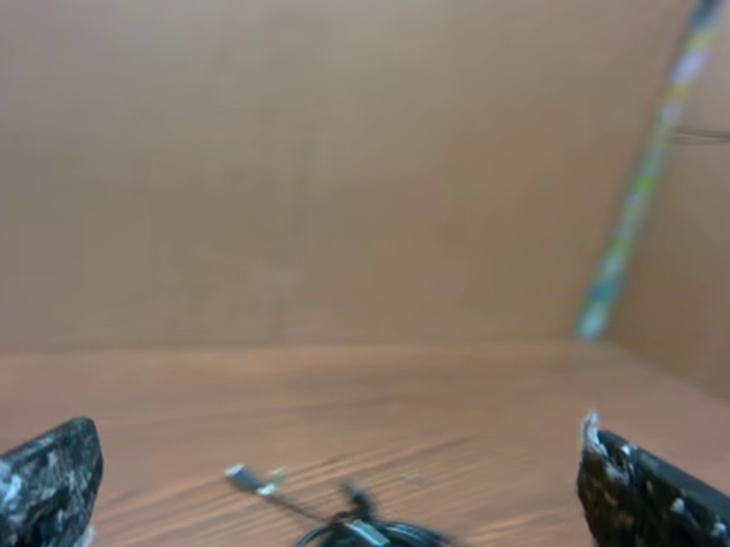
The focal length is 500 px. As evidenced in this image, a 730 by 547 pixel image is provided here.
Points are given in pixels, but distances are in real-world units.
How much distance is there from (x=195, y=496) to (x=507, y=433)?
1.232 feet

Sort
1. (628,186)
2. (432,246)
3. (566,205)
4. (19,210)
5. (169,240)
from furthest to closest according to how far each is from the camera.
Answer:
1. (628,186)
2. (566,205)
3. (432,246)
4. (169,240)
5. (19,210)

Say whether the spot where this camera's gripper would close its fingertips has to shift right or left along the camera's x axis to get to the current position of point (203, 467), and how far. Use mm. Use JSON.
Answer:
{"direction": "left", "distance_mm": 139}

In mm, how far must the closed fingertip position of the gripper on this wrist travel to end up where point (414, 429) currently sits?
500

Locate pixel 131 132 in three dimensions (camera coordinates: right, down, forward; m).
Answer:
(-0.259, -0.156, 0.538)

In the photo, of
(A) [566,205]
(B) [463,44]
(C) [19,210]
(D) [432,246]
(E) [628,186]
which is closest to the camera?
(C) [19,210]

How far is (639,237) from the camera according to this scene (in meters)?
1.029

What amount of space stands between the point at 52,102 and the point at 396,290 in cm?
52.1

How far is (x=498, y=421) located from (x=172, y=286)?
0.445 metres

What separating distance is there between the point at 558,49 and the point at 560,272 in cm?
41.5

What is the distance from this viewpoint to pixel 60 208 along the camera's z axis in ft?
1.724

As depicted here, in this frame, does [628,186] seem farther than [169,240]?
Yes

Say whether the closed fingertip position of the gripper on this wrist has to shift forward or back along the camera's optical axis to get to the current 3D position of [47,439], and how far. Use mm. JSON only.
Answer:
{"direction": "back", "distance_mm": 17}

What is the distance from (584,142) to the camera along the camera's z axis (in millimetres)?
900

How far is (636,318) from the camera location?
1.029 metres

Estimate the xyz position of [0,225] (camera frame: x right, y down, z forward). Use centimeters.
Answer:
(-38.3, -5.1, 50.2)

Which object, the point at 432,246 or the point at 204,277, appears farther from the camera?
the point at 432,246

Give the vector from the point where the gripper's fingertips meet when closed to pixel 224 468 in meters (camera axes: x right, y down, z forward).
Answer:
(-0.121, 0.140, 0.338)

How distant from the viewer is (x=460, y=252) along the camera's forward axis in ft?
2.757

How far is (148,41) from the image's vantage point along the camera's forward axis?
1.700 ft

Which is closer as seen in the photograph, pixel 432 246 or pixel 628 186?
pixel 432 246

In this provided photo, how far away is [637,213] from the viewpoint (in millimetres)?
1034

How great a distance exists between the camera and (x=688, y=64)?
0.964m

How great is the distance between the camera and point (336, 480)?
0.452 m

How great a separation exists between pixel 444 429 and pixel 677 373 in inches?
24.60

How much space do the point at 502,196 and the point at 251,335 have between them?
474 mm

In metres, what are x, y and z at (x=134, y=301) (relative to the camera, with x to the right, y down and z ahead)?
(-0.283, 0.034, 0.596)
